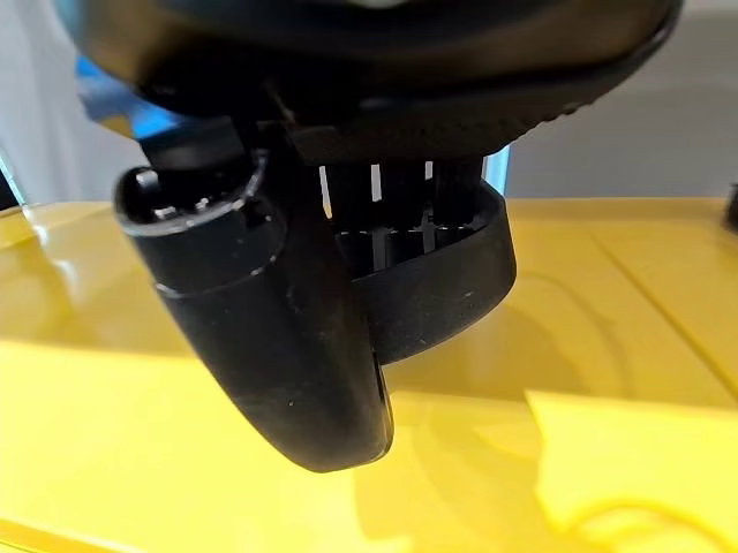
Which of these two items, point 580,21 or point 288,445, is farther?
point 288,445

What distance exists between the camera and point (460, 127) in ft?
0.208

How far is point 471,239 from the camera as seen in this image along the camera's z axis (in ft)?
0.271

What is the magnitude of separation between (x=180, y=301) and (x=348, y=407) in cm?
3.6

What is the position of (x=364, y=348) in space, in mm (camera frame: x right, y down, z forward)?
(-1, 12, 71)

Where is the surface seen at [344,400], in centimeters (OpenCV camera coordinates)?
(-0.5, 2.2, 6.8)

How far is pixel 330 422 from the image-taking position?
0.068 meters

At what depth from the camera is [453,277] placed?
81 millimetres

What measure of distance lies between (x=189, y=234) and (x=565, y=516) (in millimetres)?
146

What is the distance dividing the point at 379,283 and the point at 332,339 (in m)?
0.018

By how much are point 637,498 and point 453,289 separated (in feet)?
0.377

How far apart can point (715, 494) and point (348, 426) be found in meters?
0.146

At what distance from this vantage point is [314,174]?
0.221ft

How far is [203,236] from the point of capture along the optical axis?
5.0 centimetres

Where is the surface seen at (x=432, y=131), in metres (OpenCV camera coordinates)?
(0.012, -0.029, 0.064)

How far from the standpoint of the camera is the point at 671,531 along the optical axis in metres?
0.113

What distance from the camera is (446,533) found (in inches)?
4.61

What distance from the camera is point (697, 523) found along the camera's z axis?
0.114m

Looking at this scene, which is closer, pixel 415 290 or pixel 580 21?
pixel 580 21

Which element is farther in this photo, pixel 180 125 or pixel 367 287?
pixel 367 287
